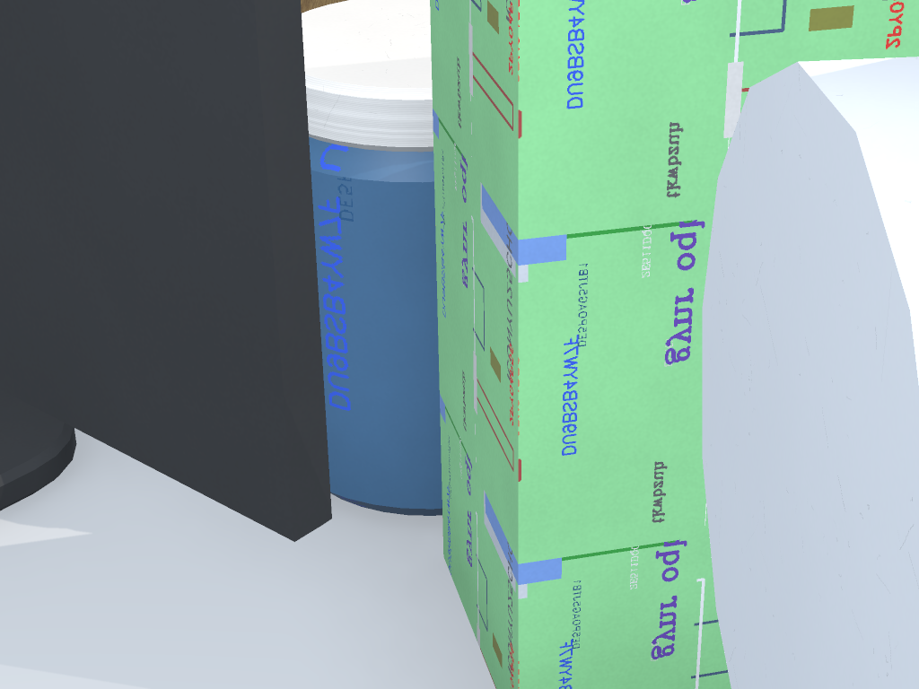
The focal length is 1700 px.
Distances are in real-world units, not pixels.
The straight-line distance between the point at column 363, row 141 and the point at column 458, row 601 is 11 cm.
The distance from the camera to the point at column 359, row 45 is 40 cm.
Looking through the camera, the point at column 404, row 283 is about 39 cm away.
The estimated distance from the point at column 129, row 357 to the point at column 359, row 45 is 16 cm.
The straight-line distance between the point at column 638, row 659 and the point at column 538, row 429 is 6 cm.
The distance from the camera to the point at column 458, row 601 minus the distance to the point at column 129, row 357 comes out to 13 cm.
